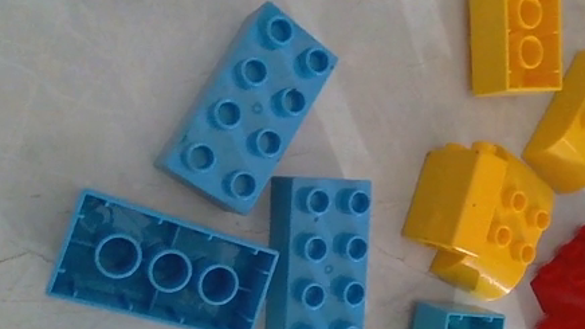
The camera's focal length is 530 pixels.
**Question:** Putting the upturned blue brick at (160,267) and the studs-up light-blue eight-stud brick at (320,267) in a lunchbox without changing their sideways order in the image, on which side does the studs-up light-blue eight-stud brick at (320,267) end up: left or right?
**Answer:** right

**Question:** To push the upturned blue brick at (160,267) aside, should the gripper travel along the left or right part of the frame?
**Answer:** left

